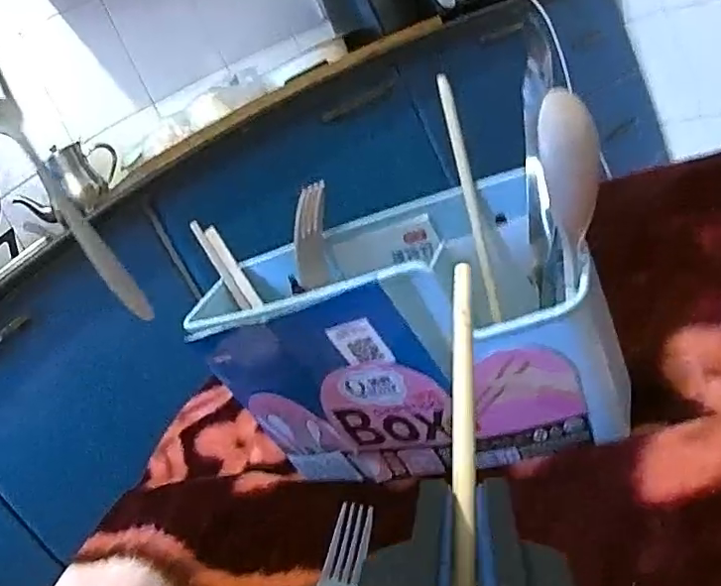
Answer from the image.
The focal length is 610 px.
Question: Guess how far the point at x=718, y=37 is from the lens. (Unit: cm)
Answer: Approximately 119.6cm.

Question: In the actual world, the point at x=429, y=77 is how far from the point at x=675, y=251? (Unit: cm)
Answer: Approximately 76.5cm.

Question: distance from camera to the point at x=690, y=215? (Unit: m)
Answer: Approximately 0.372m.

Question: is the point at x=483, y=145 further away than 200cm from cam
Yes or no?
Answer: No.

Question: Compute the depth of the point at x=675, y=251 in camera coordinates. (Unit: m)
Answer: Approximately 0.343m.

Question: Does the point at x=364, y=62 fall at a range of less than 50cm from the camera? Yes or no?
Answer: No.

